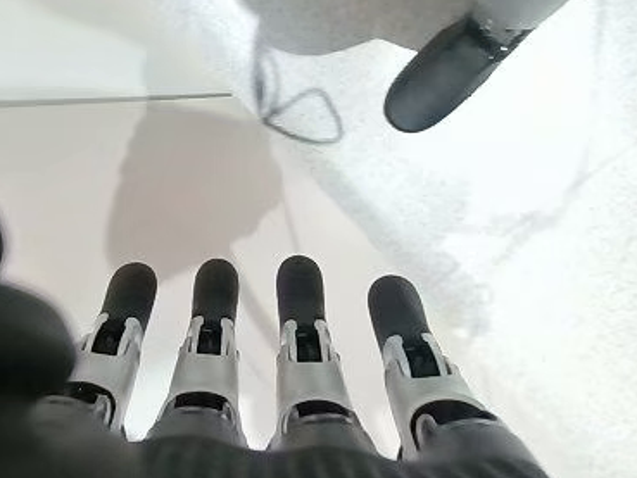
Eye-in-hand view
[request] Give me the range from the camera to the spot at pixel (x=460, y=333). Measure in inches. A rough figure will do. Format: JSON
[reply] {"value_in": 24}
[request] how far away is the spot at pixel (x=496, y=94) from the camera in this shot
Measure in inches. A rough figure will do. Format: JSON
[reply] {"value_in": 22}
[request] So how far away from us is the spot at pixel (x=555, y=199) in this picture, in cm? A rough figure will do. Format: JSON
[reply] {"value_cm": 58}
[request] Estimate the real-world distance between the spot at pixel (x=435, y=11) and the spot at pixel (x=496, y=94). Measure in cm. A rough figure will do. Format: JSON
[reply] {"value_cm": 10}
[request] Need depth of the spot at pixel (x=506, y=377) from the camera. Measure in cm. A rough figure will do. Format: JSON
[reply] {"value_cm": 63}
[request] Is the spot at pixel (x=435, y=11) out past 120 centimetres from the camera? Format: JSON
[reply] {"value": false}
